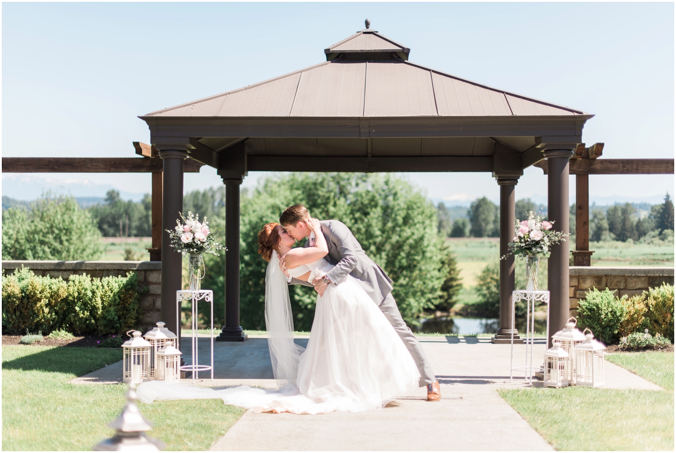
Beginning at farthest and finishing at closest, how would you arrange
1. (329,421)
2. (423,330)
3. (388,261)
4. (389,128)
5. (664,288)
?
(423,330) → (388,261) → (664,288) → (389,128) → (329,421)

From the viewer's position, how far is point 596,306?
27.5 ft

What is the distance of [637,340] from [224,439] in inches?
254

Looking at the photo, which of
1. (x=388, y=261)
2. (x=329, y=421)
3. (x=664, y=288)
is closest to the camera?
(x=329, y=421)

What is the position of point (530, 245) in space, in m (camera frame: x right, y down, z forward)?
(2.05, 0.20, 5.92)

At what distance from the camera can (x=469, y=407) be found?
4.95 metres

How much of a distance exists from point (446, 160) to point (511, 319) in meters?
2.68

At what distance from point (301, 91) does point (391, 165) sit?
2.65 meters

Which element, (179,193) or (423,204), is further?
(423,204)

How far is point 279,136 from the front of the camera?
20.6ft

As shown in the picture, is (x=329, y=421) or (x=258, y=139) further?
(x=258, y=139)

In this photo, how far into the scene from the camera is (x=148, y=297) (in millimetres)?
9109

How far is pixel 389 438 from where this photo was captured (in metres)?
4.01

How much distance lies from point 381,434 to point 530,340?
243 inches

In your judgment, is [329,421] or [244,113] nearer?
[329,421]

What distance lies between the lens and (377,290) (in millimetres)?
5324

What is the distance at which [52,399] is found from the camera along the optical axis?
512 centimetres

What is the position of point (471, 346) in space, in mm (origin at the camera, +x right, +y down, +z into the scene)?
(2088, 1876, 8711)

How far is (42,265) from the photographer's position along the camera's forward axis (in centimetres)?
940

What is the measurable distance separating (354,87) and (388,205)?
63.7 ft

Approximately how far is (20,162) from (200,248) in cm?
560

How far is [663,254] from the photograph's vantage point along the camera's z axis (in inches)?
1086

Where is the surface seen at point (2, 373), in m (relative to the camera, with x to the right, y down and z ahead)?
(-3.79, 1.66, 6.27)
